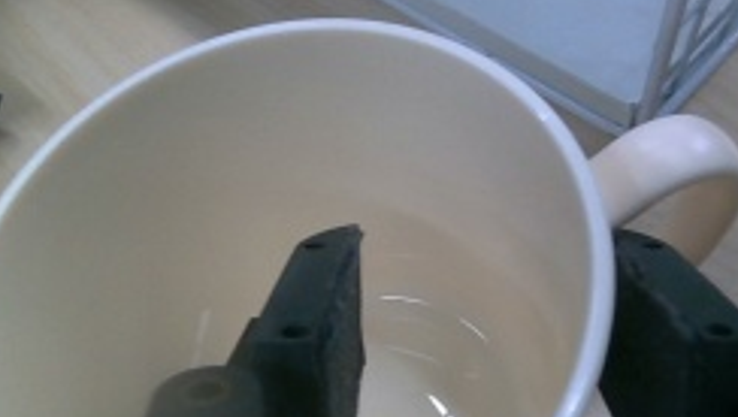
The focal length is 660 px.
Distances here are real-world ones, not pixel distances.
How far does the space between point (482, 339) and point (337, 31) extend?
87 millimetres

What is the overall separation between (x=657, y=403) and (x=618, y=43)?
0.137 metres

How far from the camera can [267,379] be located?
71mm

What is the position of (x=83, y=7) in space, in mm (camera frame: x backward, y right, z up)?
(-265, -109, 77)

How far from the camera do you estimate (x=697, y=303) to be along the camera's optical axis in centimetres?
7.3

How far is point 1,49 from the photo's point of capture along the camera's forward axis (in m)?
0.260

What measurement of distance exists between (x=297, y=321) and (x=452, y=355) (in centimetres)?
9.4

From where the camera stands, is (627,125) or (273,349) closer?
(273,349)

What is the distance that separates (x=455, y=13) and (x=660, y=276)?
0.472 feet

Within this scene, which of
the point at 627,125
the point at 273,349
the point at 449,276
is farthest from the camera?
the point at 627,125

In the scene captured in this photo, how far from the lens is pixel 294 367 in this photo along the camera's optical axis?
0.070 m

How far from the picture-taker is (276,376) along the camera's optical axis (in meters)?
0.071

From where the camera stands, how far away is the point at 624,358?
8.4 centimetres

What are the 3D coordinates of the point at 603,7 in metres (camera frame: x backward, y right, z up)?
(-0.194, 0.070, 0.060)

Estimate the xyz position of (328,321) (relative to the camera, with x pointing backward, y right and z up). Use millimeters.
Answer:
(-76, -5, -13)

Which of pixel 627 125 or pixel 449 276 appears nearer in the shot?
pixel 449 276

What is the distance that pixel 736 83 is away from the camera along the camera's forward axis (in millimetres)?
189

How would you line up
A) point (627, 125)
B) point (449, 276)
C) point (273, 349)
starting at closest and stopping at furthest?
1. point (273, 349)
2. point (449, 276)
3. point (627, 125)

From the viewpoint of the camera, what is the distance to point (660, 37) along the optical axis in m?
0.147

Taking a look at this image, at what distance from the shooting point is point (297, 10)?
0.241 metres

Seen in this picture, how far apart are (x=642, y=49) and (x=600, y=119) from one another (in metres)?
0.023

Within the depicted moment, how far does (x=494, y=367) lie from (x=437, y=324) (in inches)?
0.72
